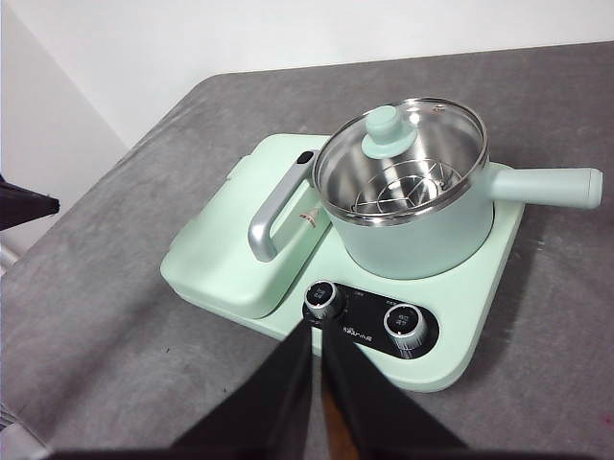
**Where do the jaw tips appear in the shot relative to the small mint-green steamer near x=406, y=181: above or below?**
In the shot, the jaw tips are below the small mint-green steamer near x=406, y=181.

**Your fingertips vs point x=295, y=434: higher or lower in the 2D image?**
The fingertips are higher in the 2D image.

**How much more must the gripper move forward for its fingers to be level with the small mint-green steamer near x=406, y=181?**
29.1 centimetres or so.

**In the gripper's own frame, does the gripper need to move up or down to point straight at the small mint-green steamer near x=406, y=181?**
Move the gripper down.

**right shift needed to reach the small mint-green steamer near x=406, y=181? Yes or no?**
yes

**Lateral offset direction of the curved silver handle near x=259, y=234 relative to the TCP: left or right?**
From what I can see, left.

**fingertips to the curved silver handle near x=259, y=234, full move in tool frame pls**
It's 5.5 centimetres to the left, 8.8 centimetres down and 29.4 centimetres forward.

